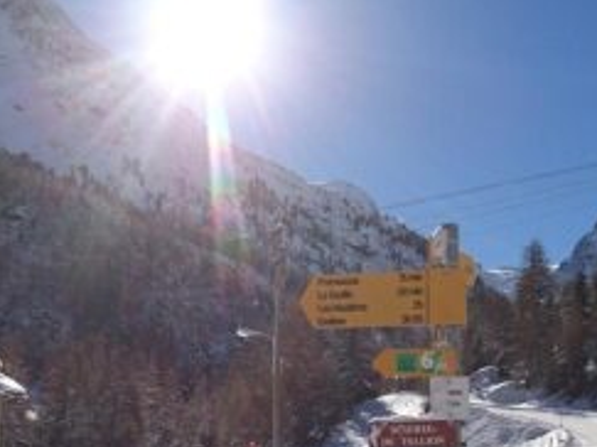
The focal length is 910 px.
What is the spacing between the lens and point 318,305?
16.6 feet

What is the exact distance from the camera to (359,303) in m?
4.98

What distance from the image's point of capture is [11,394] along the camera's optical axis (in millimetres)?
47101

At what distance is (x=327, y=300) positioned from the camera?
506 centimetres

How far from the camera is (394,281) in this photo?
496cm

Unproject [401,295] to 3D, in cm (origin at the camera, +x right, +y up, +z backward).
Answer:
(53, -39, -492)

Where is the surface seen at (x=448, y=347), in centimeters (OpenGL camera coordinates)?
(76, -65, -477)

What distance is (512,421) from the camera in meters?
63.1

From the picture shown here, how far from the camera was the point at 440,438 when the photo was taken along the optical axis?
4586 millimetres

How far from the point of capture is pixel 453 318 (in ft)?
15.7

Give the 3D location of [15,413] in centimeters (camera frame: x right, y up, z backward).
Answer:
(-2217, -1489, -6854)

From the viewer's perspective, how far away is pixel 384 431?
469 cm
